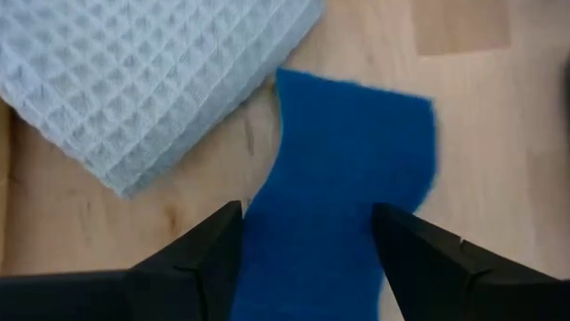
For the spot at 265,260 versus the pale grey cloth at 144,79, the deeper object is the spot at 265,260.
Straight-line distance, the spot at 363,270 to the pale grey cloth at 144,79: 10.5 centimeters.
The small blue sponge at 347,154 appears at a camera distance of 11.6 centimeters.
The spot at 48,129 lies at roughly 8.2 centimeters from the camera.
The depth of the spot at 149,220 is 11.5 centimeters.
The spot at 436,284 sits 7.1 centimeters from the camera.
